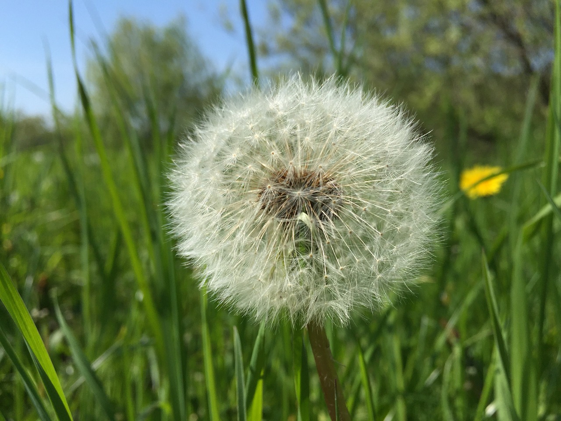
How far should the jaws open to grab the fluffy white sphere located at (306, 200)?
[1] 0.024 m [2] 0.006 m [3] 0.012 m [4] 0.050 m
4
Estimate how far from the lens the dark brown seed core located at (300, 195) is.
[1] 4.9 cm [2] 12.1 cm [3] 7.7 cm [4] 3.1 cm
2
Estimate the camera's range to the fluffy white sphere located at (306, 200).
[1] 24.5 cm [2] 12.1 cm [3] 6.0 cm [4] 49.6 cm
2
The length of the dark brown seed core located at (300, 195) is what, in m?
0.016 m
